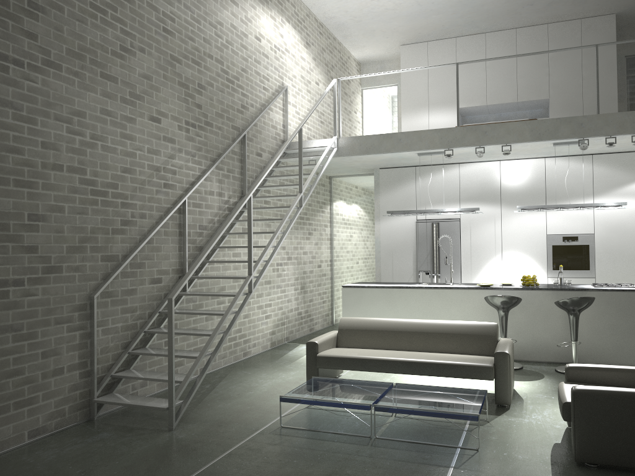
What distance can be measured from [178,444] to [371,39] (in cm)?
971

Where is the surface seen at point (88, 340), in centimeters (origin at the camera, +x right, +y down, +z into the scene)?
(-209, 94, 502)

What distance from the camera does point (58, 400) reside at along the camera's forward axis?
4.69 m

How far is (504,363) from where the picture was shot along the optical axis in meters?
5.19

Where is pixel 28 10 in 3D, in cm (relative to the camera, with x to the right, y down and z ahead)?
(-236, -185, 448)

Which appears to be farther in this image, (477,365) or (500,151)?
(500,151)

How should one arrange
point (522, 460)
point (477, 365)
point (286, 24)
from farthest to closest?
point (286, 24) → point (477, 365) → point (522, 460)

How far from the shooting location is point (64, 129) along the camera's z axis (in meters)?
4.81

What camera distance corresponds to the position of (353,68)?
12.7 metres

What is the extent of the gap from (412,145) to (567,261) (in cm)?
319

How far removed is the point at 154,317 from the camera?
19.0ft

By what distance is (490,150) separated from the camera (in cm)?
840

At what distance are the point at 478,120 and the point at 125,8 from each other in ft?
28.5

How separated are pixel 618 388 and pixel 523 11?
874 centimetres

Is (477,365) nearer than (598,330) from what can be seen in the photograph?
Yes

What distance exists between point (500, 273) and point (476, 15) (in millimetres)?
5077

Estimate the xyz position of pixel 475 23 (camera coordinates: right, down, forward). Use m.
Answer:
(3.16, -4.28, 10.96)

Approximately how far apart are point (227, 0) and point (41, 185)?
4138 millimetres

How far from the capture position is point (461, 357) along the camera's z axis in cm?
553

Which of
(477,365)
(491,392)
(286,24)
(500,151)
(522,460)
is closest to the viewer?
(522,460)

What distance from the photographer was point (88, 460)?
4.03 meters

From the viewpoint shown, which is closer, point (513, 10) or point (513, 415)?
point (513, 415)

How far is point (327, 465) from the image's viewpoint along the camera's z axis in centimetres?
388
